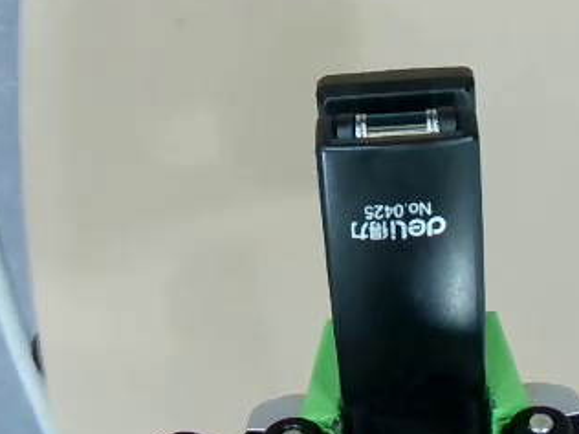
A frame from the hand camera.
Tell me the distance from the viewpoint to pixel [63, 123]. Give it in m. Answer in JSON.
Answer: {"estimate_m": 0.306}
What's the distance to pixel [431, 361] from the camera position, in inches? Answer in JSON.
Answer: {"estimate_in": 4.8}
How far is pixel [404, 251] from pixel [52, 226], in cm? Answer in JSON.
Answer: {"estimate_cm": 26.2}
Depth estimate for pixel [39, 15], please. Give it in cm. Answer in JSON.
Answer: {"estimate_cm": 28.0}
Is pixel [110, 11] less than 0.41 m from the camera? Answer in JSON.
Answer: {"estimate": true}
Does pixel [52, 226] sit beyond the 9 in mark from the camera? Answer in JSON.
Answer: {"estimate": true}
